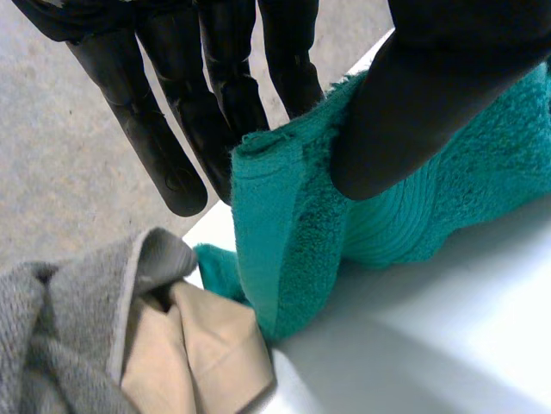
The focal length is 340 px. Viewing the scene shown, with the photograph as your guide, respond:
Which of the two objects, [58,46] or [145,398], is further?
[58,46]

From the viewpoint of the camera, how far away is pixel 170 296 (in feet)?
0.996

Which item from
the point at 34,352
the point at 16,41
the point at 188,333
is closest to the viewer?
the point at 34,352

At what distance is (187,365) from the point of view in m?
0.223

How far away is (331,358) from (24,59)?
2.291ft

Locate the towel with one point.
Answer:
(293,234)

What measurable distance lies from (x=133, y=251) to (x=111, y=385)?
10.2 cm

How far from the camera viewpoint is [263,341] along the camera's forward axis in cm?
26.0

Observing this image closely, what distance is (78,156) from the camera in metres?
0.633

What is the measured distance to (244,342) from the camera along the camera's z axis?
0.246 meters

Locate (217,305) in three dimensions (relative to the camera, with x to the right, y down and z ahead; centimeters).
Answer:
(-5.0, 8.1, 28.6)

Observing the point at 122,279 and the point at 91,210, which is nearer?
the point at 122,279

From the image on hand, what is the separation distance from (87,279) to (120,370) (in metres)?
0.074

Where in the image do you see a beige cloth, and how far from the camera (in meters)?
(207,346), 0.238 meters

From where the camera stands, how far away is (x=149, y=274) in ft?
0.918

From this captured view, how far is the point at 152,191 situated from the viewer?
2.287 feet

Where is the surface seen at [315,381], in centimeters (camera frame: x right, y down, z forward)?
(2.6, 11.5, 22.5)

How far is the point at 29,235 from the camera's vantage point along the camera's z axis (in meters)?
0.608
